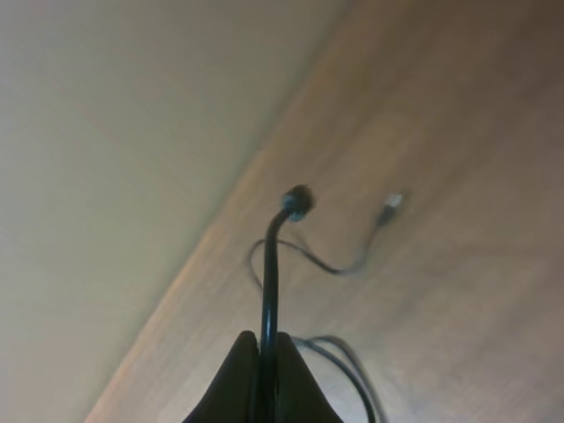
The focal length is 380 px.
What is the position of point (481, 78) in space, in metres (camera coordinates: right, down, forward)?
(0.164, -0.110, 0.318)

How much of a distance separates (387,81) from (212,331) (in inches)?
13.75

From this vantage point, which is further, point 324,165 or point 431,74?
point 324,165

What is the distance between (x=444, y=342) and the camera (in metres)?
0.282

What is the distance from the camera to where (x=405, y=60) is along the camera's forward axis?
37.7 centimetres

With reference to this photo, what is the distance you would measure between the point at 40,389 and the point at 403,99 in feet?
2.168

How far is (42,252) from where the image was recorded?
1.492ft

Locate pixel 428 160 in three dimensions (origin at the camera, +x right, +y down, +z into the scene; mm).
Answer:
(125, -44, 330)

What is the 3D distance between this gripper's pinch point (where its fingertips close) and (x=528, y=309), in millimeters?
229

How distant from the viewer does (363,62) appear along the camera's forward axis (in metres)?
0.415

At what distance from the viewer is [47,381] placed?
574mm

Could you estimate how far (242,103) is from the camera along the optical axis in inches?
18.42

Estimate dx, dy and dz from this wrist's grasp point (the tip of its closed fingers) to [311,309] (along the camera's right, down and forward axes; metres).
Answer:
(0.033, 0.061, 0.278)

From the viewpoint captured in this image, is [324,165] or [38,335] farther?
[38,335]

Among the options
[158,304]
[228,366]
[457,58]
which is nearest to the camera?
[228,366]

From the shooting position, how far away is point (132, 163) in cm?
44.6

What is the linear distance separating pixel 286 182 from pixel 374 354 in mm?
214

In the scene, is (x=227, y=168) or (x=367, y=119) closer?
(x=367, y=119)

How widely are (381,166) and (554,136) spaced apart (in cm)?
13.4

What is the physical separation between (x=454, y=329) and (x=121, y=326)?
49.1 cm

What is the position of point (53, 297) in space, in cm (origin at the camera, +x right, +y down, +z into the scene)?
(-30.8, 11.6, 49.8)

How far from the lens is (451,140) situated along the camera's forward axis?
1.053ft

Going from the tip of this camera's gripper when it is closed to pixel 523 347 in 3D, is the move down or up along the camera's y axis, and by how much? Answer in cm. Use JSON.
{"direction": "down", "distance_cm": 5.2}

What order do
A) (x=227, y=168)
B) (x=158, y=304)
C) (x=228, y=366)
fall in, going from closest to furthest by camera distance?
1. (x=228, y=366)
2. (x=227, y=168)
3. (x=158, y=304)

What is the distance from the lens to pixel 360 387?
317 mm

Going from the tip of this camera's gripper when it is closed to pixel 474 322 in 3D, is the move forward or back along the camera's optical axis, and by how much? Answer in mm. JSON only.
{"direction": "forward", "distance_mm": 177}

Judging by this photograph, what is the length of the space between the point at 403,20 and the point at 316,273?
27.2cm
